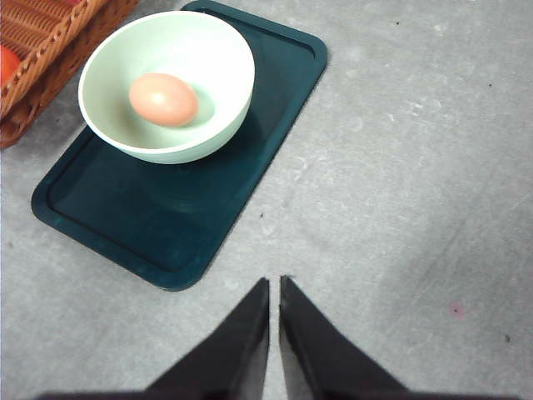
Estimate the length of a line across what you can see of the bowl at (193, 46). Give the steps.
Actual size ≈ 13.5 cm
Edge pixels: (83, 70), (249, 101)
Size in pixels = √((249 - 83)² + (101 - 70)²) = 169 px
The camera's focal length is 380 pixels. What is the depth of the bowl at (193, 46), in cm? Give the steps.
Depth = focal length × actual size / size in pixels = 380 × 13.5 / 169 = 30.4 cm
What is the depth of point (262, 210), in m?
0.308
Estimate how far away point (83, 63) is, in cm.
37.5
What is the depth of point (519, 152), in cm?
31.6
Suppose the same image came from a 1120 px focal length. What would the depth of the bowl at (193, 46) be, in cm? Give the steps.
Depth = focal length × actual size / size in pixels = 1120 × 13.5 / 169 = 89.5 cm
